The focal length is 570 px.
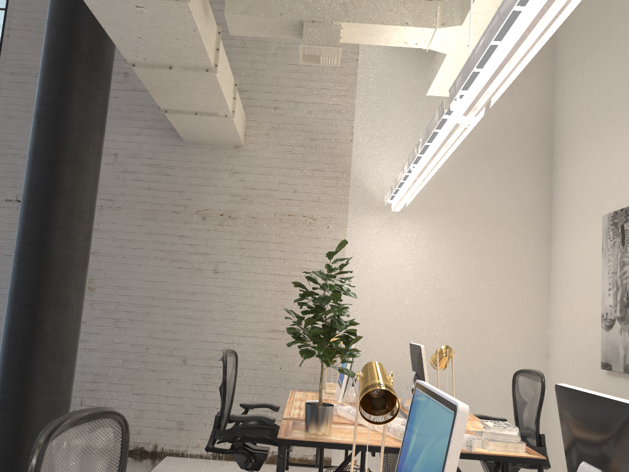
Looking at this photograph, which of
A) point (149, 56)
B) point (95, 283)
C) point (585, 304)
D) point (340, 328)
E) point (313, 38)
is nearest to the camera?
point (340, 328)

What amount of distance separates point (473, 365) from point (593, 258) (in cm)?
147

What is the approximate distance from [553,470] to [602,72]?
348 centimetres

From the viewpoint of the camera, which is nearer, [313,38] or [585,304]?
[313,38]

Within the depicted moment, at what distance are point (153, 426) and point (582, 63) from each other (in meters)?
5.13

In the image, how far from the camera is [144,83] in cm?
425

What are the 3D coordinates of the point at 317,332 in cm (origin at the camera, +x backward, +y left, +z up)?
(-305, -1, -52)

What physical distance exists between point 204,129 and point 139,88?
3.47 feet

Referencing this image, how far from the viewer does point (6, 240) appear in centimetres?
550

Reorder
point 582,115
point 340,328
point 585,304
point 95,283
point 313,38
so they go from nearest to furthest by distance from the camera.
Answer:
point 340,328 → point 313,38 → point 585,304 → point 582,115 → point 95,283

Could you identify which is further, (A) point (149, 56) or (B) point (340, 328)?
(A) point (149, 56)

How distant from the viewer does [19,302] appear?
401cm

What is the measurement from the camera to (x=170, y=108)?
15.5ft

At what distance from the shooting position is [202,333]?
5.38 metres

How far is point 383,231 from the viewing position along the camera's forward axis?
5537 millimetres

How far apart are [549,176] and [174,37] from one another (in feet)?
12.7

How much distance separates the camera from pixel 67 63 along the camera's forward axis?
4.27 m

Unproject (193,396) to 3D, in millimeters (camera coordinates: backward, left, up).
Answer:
(-5301, 1132, -1502)

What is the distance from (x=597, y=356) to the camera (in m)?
4.45

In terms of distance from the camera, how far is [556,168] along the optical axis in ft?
18.1

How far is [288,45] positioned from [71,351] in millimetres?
3577

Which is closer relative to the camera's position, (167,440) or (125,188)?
(167,440)

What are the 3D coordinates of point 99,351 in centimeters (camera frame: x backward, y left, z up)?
(-535, 204, -109)
